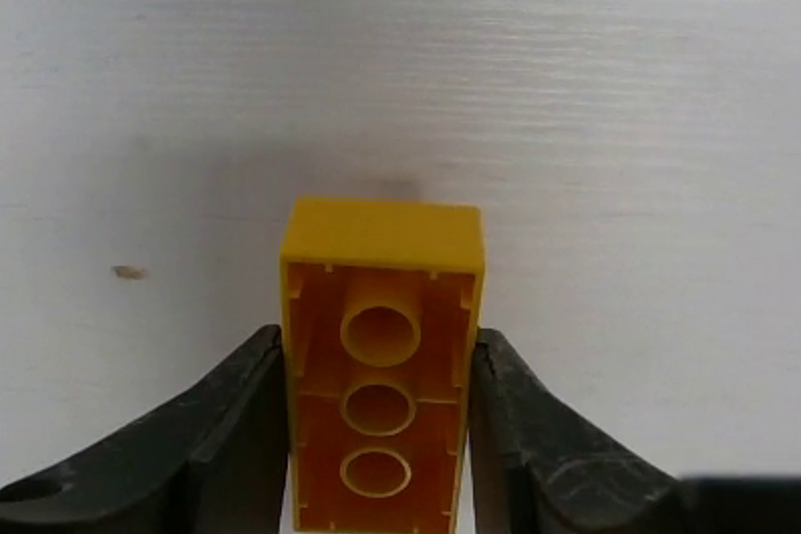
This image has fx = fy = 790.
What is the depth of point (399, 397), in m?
0.137
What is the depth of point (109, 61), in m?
0.145
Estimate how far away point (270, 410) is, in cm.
12.3
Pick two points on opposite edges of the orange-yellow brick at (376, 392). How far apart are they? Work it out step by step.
True span ~ 6.3 cm
Edge pixels: (371, 533), (385, 201)
Span in pixels = sqrt((385 - 371)**2 + (533 - 201)**2) = 332 px
